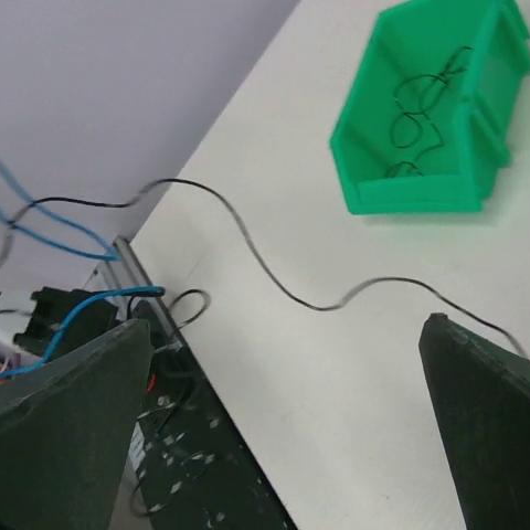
**Question:** Compared with panning left, does panning the camera right carry more or less chance of the green bin near (421,154) blocking the middle of the view?
**Answer:** More

**Question:** To set a cup down as far from the green bin near (421,154) as possible, which side of the image should it go on, left or right?
**Answer:** Left

